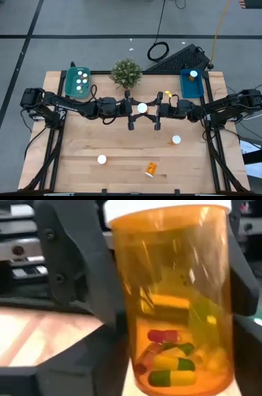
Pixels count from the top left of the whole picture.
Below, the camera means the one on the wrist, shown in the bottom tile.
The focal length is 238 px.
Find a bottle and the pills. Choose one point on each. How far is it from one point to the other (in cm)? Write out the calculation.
Bottle: at (173, 291), depth ≈ 8.0 cm
Pills: at (163, 357), depth ≈ 8.0 cm
Difference in the image plane ≈ 2.3 cm
Depth difference = 8.0 - 8.0 = 0.0 cm
Total distance = sqrt(difference in the image plane^2 + depth difference^2) = sqrt(2.3^2 + 0.0^2) = 2.3 cm
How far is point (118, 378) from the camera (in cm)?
8.0
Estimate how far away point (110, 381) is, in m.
0.072
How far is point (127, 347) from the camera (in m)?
0.092
